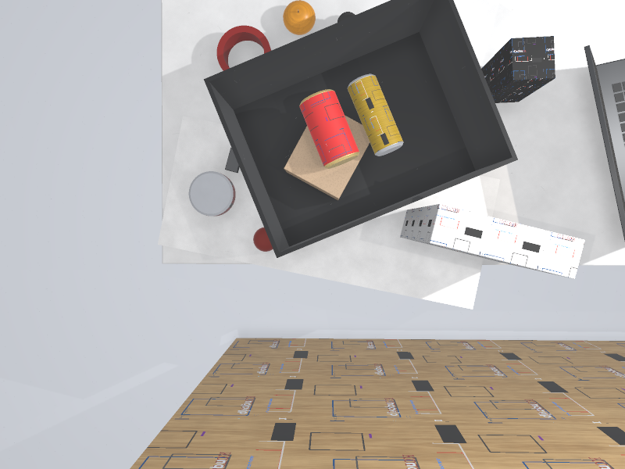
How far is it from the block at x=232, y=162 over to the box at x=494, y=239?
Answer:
53.0 centimeters
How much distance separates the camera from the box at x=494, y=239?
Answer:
75.9 centimeters
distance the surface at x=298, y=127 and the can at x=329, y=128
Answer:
16.0 centimeters
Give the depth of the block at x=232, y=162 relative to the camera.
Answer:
107.6 centimeters
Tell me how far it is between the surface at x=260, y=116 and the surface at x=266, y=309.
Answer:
108.3 centimeters
